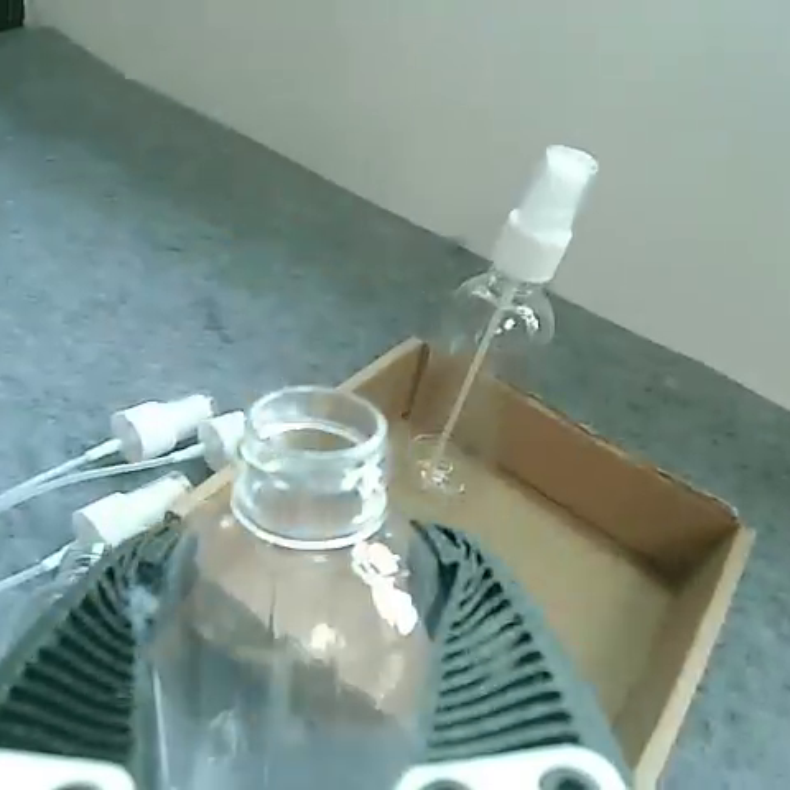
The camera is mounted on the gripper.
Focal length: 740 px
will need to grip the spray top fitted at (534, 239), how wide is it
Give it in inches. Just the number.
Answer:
0.7
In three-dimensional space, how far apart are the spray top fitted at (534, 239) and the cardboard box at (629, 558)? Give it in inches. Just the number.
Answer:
5.6
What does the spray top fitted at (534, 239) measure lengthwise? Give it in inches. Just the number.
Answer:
1.7
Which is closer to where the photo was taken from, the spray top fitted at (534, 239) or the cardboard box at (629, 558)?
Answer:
spray top fitted
